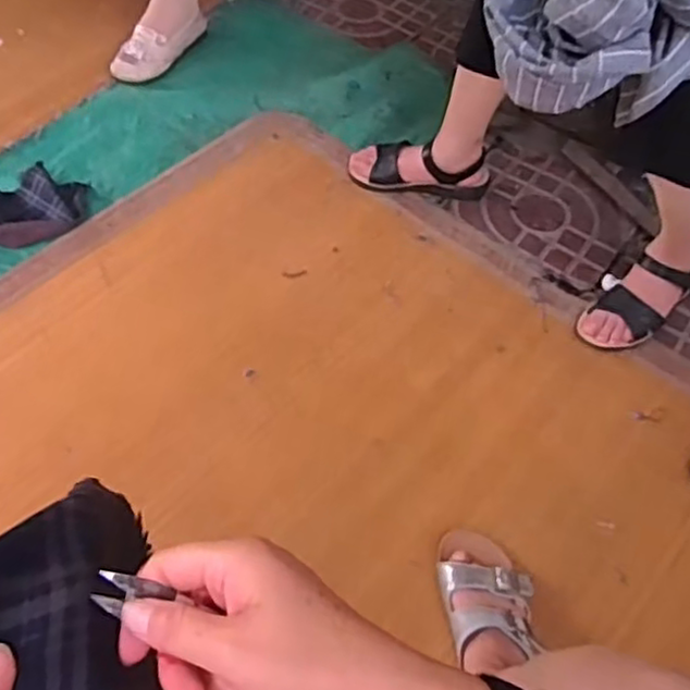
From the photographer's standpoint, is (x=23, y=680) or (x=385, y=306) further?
(x=385, y=306)

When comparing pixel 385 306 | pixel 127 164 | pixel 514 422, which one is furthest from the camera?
pixel 127 164

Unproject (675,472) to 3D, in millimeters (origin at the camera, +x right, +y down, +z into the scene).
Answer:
(479, 186, 1107)

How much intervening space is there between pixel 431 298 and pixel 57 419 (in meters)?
0.63

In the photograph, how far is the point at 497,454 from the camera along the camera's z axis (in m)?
1.09

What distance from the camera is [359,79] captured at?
1.51m

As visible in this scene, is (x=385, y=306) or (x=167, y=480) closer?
(x=167, y=480)

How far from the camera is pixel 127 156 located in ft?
4.55

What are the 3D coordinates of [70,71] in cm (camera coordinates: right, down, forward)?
(-58.8, -58.6, 154.1)

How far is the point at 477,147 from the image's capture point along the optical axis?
4.250 ft

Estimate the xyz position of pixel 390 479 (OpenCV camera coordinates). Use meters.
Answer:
(0.064, 0.191, 1.056)

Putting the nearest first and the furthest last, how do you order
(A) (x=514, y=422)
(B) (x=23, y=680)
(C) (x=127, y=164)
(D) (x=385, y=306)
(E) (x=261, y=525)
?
(B) (x=23, y=680), (E) (x=261, y=525), (A) (x=514, y=422), (D) (x=385, y=306), (C) (x=127, y=164)

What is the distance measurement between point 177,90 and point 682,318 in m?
1.05

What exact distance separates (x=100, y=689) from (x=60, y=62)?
153.6cm

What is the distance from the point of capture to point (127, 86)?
150.5 centimetres

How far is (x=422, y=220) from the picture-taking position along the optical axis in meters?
1.35

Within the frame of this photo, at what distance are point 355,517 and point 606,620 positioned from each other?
1.128 feet

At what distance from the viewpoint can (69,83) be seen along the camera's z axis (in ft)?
5.00

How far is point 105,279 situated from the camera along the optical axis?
1.20 meters

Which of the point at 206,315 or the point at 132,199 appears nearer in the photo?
the point at 206,315

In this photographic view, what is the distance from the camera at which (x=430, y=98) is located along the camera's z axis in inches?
61.24

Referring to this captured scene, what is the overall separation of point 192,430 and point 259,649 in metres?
0.80

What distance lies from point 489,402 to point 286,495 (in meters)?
0.34
